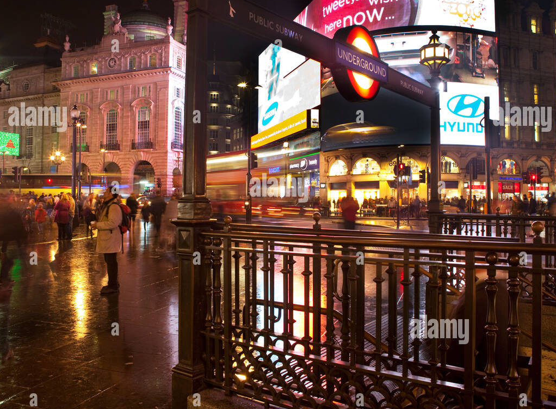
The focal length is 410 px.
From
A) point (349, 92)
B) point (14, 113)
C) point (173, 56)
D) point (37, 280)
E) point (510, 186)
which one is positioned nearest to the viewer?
point (349, 92)

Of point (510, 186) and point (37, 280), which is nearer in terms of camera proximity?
point (37, 280)

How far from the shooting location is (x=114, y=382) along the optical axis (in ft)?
12.4

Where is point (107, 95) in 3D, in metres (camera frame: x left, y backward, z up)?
(23.01, -55.32, 14.78)

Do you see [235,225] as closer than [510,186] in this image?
Yes

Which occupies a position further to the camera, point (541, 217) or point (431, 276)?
point (541, 217)

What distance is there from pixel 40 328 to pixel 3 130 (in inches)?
3082

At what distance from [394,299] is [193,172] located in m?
1.93

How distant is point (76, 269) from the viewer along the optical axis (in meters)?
9.84

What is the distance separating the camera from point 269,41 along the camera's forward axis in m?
3.99

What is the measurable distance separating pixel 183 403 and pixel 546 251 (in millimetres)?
2796

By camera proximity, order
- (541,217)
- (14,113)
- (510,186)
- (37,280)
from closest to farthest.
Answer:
(541,217), (37,280), (510,186), (14,113)

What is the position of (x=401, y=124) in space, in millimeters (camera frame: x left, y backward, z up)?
(-10395, -34162, 6694)

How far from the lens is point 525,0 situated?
43204mm

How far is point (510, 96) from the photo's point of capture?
41347 millimetres

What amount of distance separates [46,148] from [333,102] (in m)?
49.3

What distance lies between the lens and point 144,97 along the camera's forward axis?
2069 inches

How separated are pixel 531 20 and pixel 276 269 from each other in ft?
154

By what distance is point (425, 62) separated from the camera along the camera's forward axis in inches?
306

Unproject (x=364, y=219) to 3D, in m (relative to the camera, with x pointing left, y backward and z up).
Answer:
(-6.41, -29.90, -1.10)

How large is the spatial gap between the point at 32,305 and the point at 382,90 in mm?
31809

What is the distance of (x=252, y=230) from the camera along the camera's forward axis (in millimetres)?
3873

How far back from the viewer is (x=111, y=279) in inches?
295
